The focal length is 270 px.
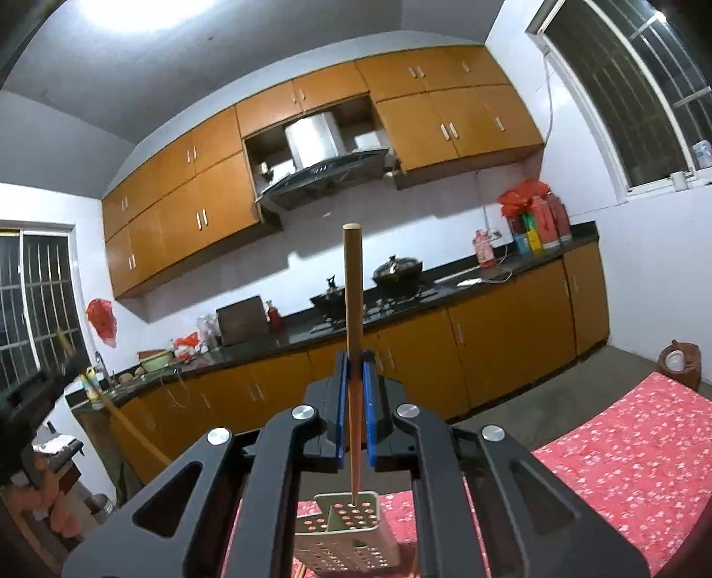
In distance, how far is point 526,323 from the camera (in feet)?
4.305

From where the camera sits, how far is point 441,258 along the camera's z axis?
74.27 inches

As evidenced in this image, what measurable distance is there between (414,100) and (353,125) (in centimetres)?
56.5

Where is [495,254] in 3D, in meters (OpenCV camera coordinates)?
(1.019, -0.245, 1.808)

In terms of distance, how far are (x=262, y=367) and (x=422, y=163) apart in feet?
4.950

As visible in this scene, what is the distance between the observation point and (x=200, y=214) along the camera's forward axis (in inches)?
63.30

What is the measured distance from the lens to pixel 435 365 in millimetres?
1364

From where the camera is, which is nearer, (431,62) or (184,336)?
(431,62)

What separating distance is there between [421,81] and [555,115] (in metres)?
0.951

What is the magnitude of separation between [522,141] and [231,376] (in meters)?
2.424

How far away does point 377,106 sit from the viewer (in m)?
1.485

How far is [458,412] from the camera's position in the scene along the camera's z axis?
4.531 ft

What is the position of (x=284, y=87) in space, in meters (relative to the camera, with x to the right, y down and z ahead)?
(-0.501, -1.412, 1.504)

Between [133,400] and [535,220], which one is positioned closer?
[133,400]

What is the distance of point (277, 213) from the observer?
6.283 ft

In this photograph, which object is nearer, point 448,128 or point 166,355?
point 448,128

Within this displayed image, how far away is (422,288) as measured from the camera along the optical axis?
167.1 centimetres

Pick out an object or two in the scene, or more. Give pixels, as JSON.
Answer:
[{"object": "perforated metal utensil holder", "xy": [352, 534]}]
